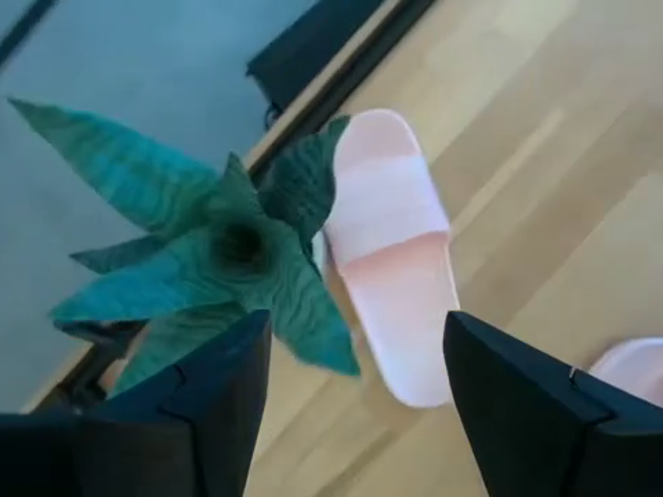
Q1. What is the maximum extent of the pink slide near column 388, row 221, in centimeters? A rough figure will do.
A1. 25 centimeters.

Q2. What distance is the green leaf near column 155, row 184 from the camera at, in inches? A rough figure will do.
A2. 9 inches.

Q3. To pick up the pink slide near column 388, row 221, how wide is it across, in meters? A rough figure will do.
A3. 0.09 meters.

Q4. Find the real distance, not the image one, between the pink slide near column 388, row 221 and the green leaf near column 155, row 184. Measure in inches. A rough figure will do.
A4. 7 inches.

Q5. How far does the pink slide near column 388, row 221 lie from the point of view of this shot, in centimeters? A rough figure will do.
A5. 34 centimeters.

